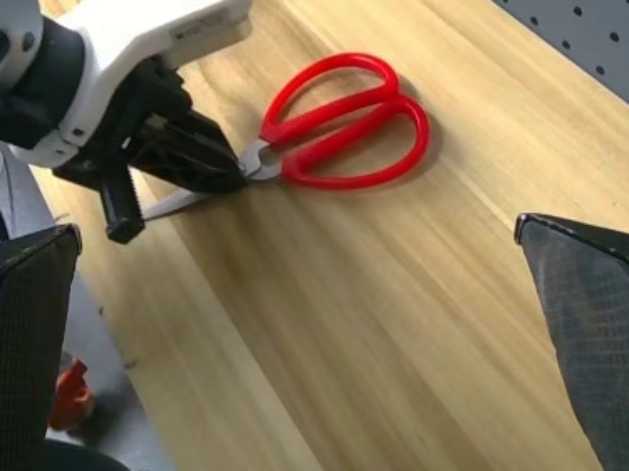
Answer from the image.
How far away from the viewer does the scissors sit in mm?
Looks like 364 millimeters.
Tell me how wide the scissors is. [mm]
91 millimeters wide.
